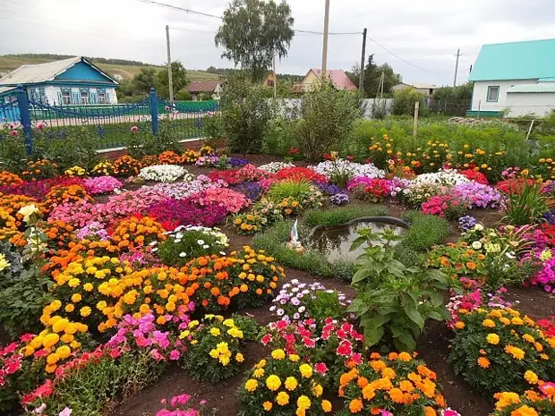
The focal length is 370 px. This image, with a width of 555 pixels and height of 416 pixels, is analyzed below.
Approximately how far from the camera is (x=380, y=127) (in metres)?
11.4

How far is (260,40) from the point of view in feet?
120

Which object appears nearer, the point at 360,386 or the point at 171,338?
the point at 360,386

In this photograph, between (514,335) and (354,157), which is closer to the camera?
(514,335)

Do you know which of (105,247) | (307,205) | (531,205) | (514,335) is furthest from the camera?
(307,205)

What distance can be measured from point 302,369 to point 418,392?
2.17 feet

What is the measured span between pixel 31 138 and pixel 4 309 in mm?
6600

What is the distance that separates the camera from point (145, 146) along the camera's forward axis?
10227mm

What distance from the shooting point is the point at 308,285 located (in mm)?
3912

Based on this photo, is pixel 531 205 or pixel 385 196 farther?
pixel 385 196

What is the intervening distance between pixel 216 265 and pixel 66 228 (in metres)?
2.38

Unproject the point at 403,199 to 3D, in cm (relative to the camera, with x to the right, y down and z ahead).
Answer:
(241, -17, 718)

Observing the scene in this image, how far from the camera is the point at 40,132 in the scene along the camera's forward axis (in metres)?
8.51

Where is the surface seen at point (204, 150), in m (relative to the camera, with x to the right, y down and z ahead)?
(-2.15, -1.69, 11.03)

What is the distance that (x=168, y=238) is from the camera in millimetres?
4641

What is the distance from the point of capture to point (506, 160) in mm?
8023

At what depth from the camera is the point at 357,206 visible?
675 cm

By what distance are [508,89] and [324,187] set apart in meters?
25.2

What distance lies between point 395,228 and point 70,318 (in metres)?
4.60

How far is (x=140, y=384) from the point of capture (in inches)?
103

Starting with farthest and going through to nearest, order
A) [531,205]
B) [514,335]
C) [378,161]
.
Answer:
1. [378,161]
2. [531,205]
3. [514,335]

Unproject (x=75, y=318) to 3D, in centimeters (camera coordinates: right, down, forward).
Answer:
(-177, 96, 327)

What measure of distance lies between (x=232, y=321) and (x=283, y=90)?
9888 mm
